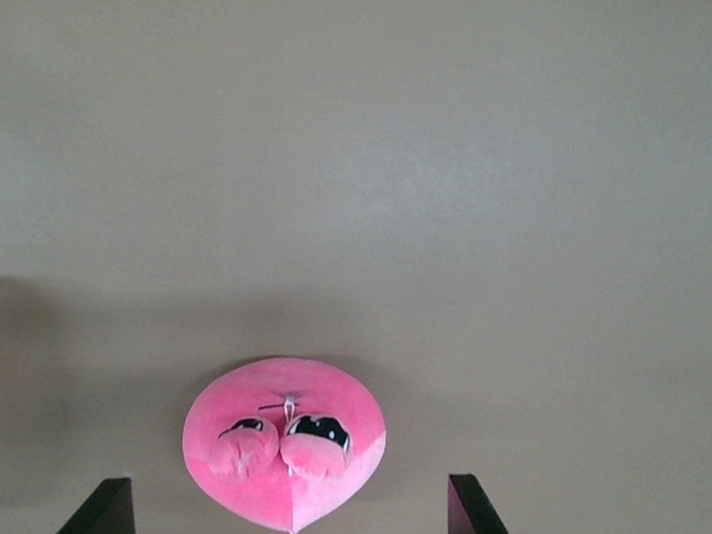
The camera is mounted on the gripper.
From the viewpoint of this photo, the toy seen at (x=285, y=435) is 40 cm away.
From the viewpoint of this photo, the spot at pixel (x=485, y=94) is 56 cm away.
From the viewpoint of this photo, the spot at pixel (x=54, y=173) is 55 cm away.
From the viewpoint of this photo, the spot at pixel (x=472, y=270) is 57 cm away.
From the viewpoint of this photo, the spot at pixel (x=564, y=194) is 57 cm away.
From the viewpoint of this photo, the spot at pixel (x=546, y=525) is 59 cm away.
